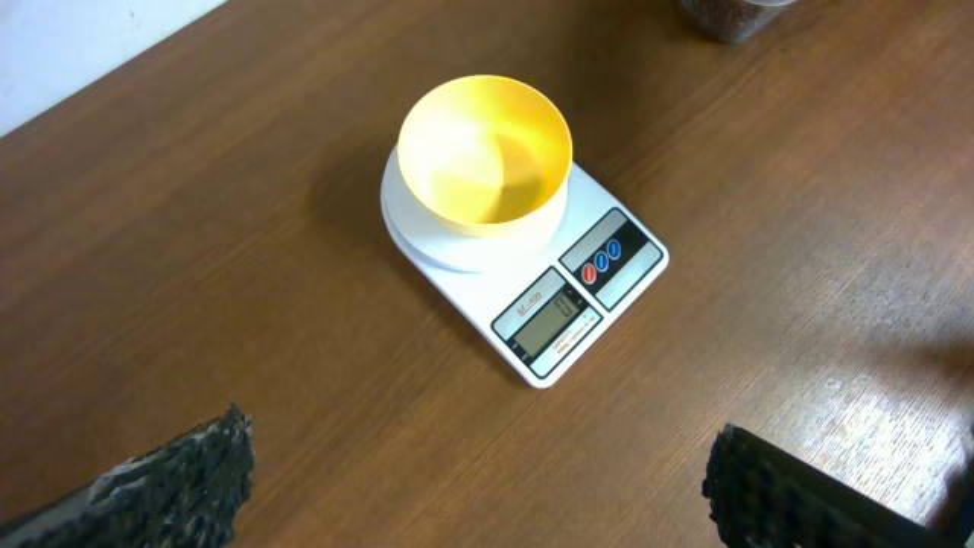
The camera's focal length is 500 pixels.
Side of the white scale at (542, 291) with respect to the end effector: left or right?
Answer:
Right.
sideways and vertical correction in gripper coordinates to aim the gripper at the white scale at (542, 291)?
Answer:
1.6 in to the right; 4.1 in down.
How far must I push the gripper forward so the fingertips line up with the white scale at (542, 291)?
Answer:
Approximately 10.2 in.
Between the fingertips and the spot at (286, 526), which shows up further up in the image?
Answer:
The fingertips.
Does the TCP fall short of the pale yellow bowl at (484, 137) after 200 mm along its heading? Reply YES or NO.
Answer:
YES.
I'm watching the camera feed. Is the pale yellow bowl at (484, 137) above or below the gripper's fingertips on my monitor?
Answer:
Above.
